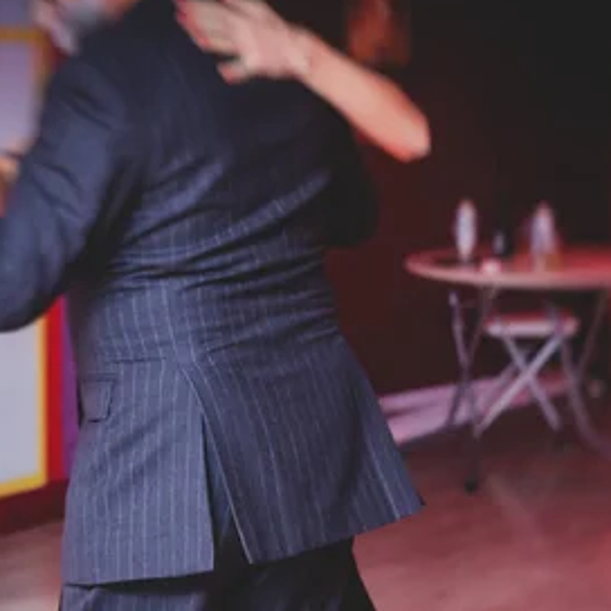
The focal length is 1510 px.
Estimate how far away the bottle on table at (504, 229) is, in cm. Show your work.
Endpoints: (506, 192), (502, 258)
Physical size ≈ 25.4 cm
Size in pixels = √((506 − 502)² + (258 − 192)²) = 66 px
Depth = focal length × physical size / size in pixels = 1510 × 25.4 / 66 = 581.1 cm
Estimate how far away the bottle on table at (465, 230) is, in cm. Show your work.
Endpoints: (465, 198), (465, 263)
Physical size ≈ 24.8 cm
Size in pixels = 263 − 198 = 65 px
Depth = focal length × physical size / size in pixels = 1510 × 24.8 / 65 = 576.1 cm
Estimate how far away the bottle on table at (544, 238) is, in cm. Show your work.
Endpoints: (543, 201), (545, 267)
Physical size ≈ 24.9 cm
Size in pixels = √((545 − 543)² + (267 − 201)²) = 66 px
Depth = focal length × physical size / size in pixels = 1510 × 24.9 / 66 = 569.7 cm
